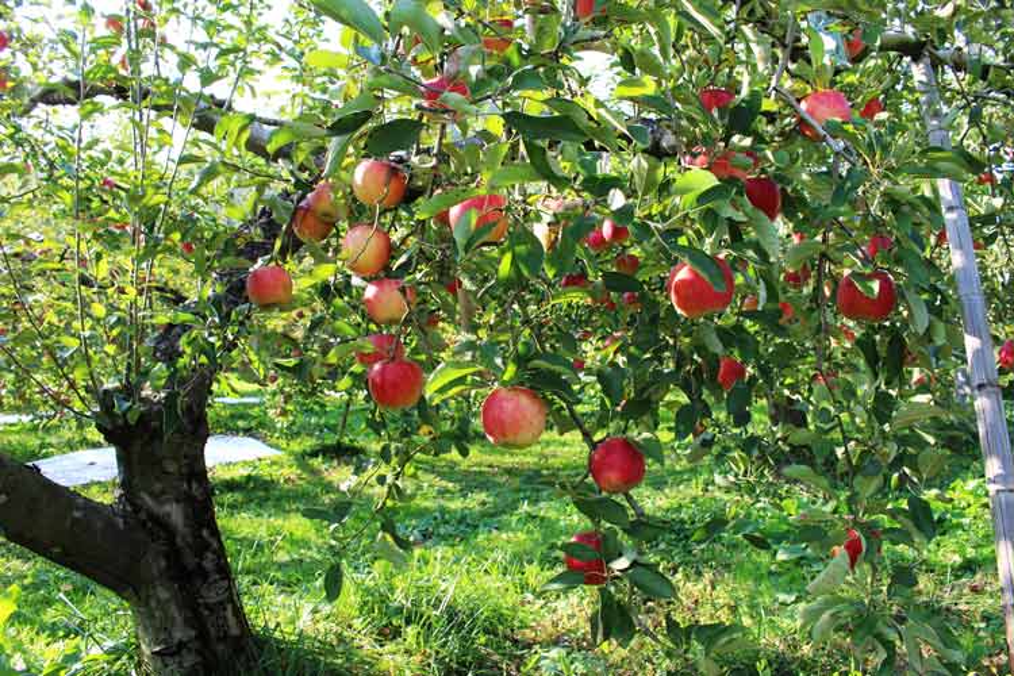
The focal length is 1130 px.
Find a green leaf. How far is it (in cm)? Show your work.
Pixel: (545, 127)
Edges: (503, 118), (587, 134)
Apparent size = sqrt((587 - 503)^2 + (134 - 118)^2) = 86 px
Real size ≈ 9.4 cm
Depth = focal length * real size / apparent size = 1130 * 9.4 / 86 = 123.5 cm
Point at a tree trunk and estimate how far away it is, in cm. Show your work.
Pixel: (179, 541)
Edges: (154, 403), (200, 673)
Apparent size = sqrt((200 - 154)^2 + (673 - 403)^2) = 274 px
Real size ≈ 62.1 cm
Depth = focal length * real size / apparent size = 1130 * 62.1 / 274 = 256.1 cm
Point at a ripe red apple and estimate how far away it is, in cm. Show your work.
Pixel: (514, 417)
Edges: (483, 414), (545, 419)
Apparent size = sqrt((545 - 483)^2 + (419 - 414)^2) = 62 px
Real size ≈ 8.8 cm
Depth = focal length * real size / apparent size = 1130 * 8.8 / 62 = 160.4 cm
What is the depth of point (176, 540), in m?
2.570
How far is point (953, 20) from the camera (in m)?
2.063
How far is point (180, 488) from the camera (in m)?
2.580
